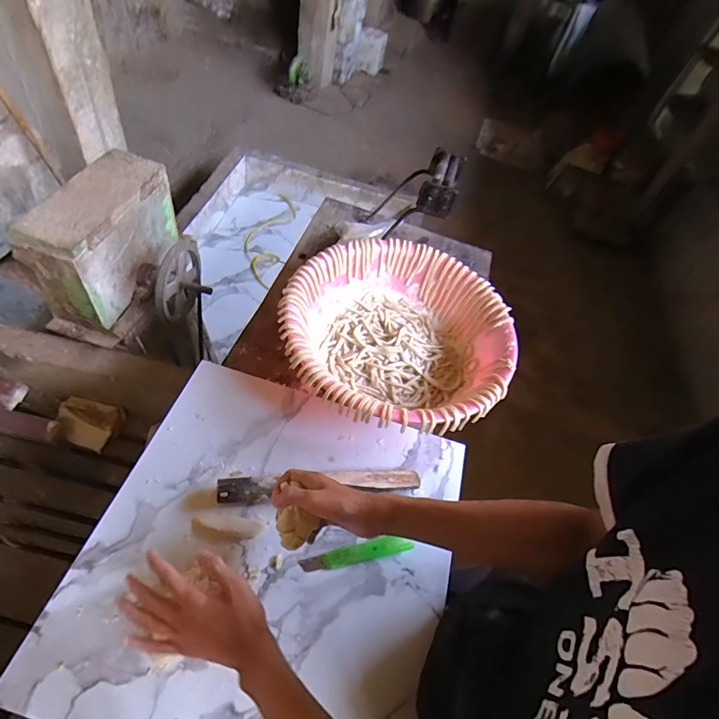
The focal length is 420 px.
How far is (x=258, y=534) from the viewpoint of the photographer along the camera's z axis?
0.60m

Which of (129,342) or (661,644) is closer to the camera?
(661,644)

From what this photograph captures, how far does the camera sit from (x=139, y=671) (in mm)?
497

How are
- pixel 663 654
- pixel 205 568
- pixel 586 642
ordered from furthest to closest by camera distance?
pixel 205 568, pixel 586 642, pixel 663 654

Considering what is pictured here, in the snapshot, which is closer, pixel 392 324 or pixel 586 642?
pixel 586 642

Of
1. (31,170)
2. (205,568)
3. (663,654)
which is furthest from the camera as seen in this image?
(31,170)

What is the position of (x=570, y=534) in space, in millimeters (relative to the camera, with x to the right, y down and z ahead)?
(207, 172, 410)

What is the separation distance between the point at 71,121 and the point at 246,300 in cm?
89.3

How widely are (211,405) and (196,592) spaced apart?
30.8cm

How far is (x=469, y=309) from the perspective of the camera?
85.8cm

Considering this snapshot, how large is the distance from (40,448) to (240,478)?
2.192 feet

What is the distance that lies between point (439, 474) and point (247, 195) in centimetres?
221.7

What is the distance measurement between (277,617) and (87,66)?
6.025 feet

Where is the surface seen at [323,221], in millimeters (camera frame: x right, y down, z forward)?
(-95, -359, 1085)

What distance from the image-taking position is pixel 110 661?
1.627ft

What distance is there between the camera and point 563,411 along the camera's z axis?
195.0cm

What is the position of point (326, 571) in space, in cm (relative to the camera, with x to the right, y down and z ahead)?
(-4.6, 29.9, 58.7)

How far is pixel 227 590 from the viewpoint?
1.520 ft

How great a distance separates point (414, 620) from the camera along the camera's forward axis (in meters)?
0.58

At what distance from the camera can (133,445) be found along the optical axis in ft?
3.41

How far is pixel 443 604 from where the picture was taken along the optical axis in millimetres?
593

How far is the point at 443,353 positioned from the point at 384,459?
26.9cm

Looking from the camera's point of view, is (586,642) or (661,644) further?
(586,642)
